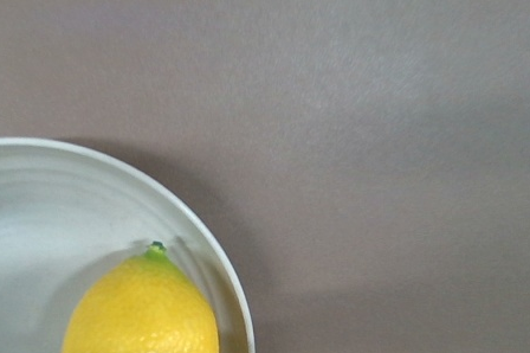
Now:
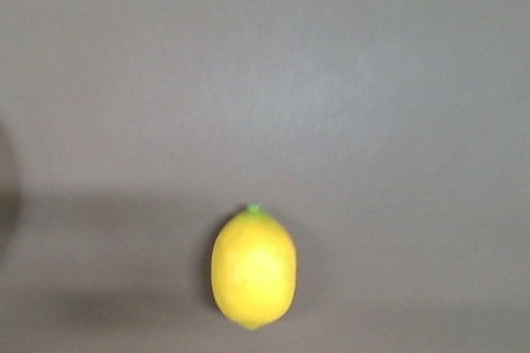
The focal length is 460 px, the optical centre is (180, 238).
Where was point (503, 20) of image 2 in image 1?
out of view
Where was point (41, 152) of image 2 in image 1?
[314, 264]
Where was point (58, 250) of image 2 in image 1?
out of view
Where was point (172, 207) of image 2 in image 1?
[521, 320]
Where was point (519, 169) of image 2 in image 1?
out of view
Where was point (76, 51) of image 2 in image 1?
[369, 97]
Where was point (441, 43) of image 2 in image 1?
out of view
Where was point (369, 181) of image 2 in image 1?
out of view
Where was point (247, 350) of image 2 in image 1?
out of view
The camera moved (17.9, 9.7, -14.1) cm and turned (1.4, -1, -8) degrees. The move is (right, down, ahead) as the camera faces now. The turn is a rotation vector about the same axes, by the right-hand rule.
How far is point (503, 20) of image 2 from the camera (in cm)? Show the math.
Match in image 1: out of view, so can't triangulate
Depth by eye ≈ 33.1 cm
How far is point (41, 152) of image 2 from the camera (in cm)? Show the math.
Match in image 1: (314, 264)
Lens distortion: small
Corrected for the turn = (314, 264) rotated by (-1.4, 1, 8) degrees = (317, 295)
Shift in x = 317 − 41 = 276 px
Pixels from centre = 317 − 180 = 137 px
Depth = (focal length × move right − pixels from centre × move ahead) / shift = (460 × 17.9 − 137 × (-14.1)) / 276 = (8234 − (-1931.7)) / 276 = 10165.7 / 276 = 36.8 cm
